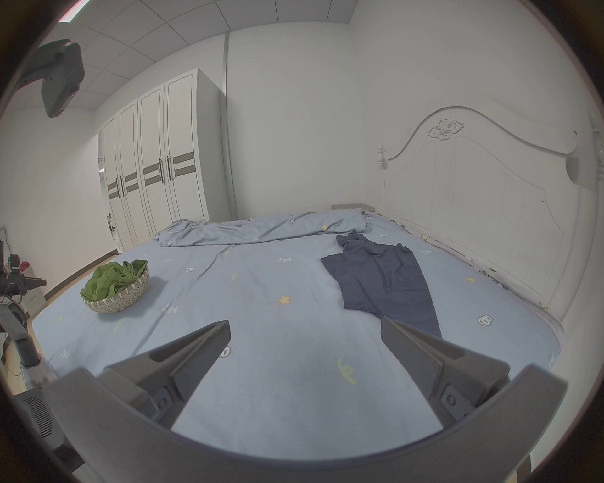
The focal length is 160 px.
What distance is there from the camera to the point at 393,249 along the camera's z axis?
621 mm

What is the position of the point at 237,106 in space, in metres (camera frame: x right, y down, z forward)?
(-0.712, -1.523, 1.436)

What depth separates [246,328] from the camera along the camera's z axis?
1.073 feet

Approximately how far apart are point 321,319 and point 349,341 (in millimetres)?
84

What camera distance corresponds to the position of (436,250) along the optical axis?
596mm

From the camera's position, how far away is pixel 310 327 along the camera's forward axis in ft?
1.070

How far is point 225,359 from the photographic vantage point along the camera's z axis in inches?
9.89

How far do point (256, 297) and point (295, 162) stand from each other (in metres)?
1.634

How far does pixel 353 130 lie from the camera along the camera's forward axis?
155.6cm

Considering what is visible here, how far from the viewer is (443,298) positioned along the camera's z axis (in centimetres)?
33.8

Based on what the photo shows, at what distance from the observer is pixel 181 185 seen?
49.76 inches

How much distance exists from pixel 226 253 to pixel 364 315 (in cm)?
64.4

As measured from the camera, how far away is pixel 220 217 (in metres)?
1.593

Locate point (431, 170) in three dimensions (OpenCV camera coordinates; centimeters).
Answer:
(66.1, -36.1, 64.5)

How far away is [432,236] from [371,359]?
0.754m

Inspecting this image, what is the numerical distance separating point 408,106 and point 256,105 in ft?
5.035

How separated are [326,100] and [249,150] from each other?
3.363 feet

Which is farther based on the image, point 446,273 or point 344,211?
point 344,211

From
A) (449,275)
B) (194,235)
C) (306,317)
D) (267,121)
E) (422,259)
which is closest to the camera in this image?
(306,317)

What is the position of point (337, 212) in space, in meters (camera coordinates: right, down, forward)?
(0.235, -0.191, 1.040)

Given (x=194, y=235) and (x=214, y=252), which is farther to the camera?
(x=194, y=235)

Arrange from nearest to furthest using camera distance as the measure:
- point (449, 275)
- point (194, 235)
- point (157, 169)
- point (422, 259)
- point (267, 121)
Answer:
point (449, 275) < point (422, 259) < point (194, 235) < point (157, 169) < point (267, 121)

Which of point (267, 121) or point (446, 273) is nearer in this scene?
point (446, 273)
